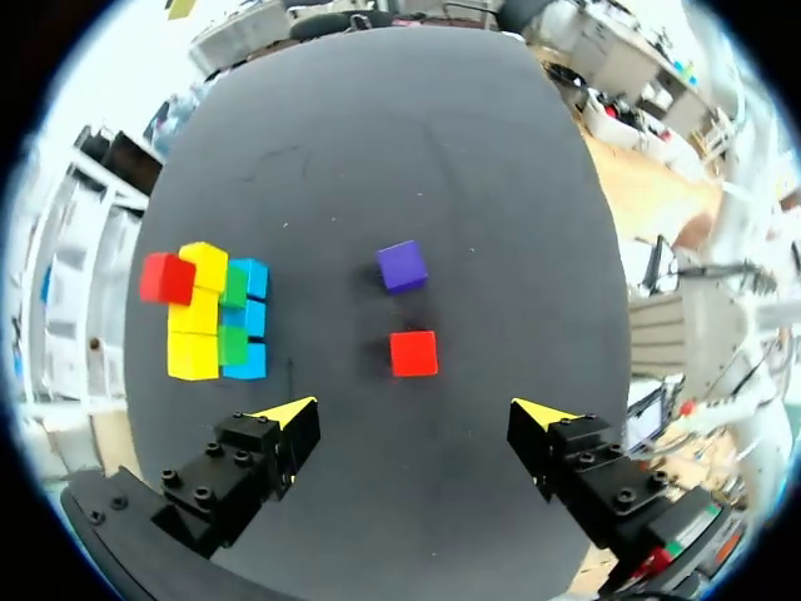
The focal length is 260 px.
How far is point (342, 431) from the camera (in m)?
0.197
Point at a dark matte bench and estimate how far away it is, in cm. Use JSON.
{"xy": [438, 150], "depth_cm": 23.6}
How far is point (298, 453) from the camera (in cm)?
8.3
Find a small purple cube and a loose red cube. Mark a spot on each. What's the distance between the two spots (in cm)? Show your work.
Small purple cube: at (401, 266), depth ~ 18.6 cm
Loose red cube: at (413, 354), depth ~ 17.6 cm
Difference in the image plane ~ 6.2 cm
Depth difference = 18.6 - 17.6 = 1.0 cm
Straight-line distance = sqrt(difference in the image plane**2 + depth difference**2) = sqrt(6.2**2 + 1.0**2) = 6.3 cm
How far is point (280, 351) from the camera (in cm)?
20.9
